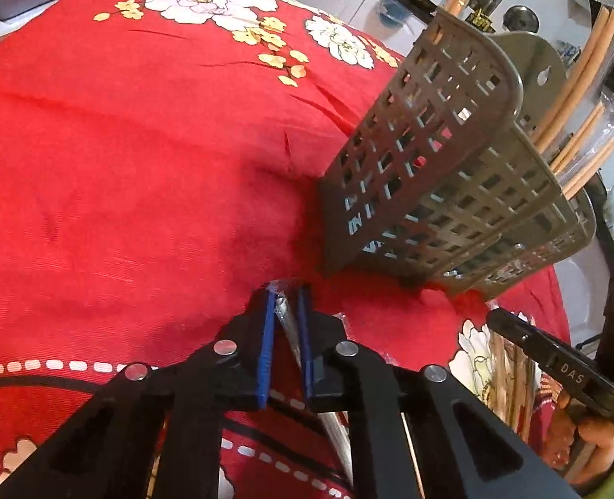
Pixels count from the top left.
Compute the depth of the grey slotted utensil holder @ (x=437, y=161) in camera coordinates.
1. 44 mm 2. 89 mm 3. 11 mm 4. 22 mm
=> 2
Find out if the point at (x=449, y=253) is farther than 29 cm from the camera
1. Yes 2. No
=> 2
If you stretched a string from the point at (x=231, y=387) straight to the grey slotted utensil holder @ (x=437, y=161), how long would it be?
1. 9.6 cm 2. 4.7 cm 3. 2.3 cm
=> 1
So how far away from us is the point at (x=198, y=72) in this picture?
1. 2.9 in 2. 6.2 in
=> 2
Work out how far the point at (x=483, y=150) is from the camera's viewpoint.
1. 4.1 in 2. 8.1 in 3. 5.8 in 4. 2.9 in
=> 4
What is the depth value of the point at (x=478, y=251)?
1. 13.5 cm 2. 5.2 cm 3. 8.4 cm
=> 1
